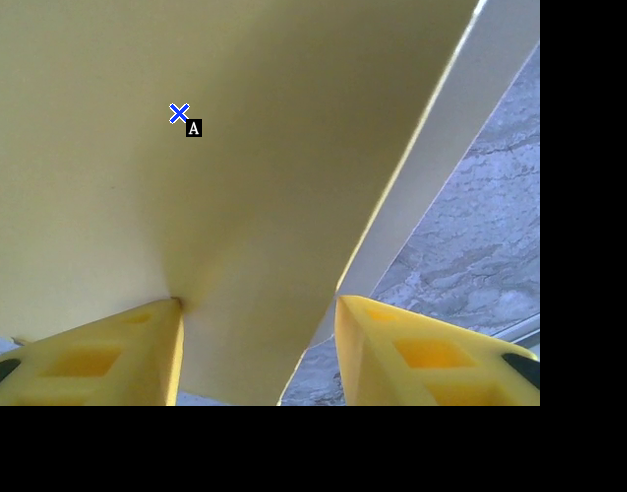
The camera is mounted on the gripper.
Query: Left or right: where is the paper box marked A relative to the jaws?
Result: Left
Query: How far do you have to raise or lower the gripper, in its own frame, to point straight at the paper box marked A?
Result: 5.1 cm up
